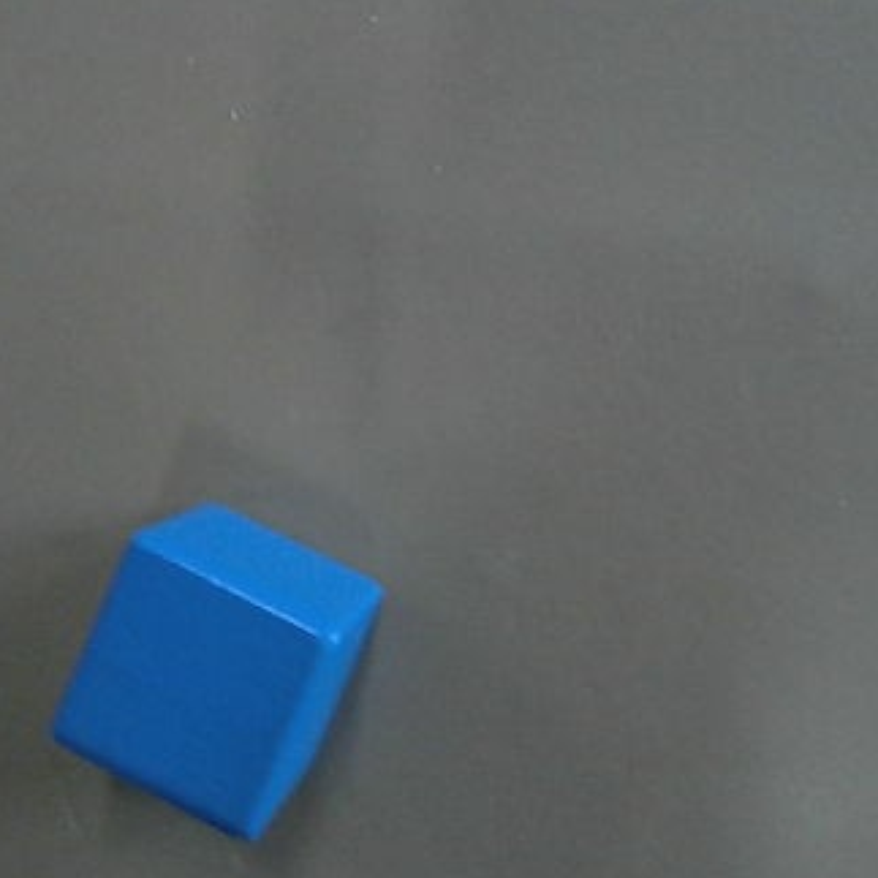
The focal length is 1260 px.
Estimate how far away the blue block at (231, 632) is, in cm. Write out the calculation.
True span: about 6.3 cm
Opposite edges: (152, 790), (279, 537)
Span in pixels = sqrt((279 - 152)^2 + (790 - 537)^2) = 283 px
Distance from the camera = focal length * true span / span in pixels = 1260 * 6.3 / 283 = 28.0 cm
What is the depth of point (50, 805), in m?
0.322
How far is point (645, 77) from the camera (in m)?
0.301
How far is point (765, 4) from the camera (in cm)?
29.7
